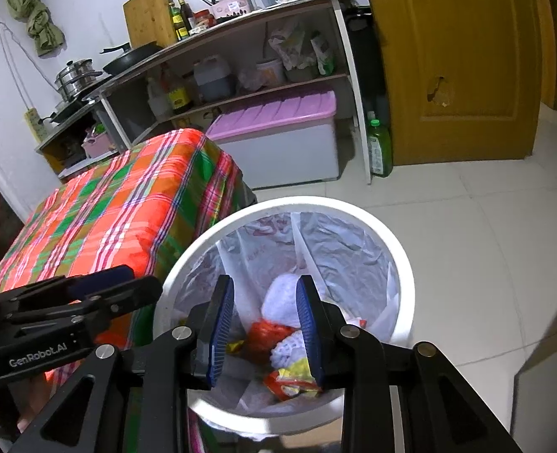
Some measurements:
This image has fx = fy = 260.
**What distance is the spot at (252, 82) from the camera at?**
Roughly 1023 mm from the viewpoint.

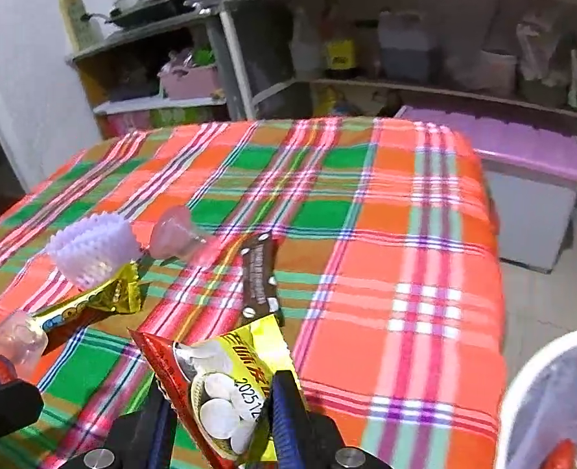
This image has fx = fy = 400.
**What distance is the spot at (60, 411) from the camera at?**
Roughly 199 mm from the viewpoint.

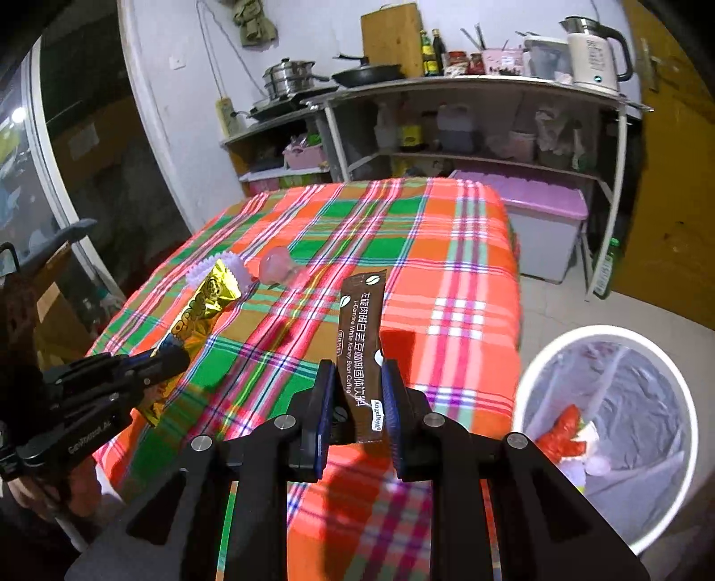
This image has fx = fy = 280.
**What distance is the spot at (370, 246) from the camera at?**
Roughly 323 mm from the viewpoint.

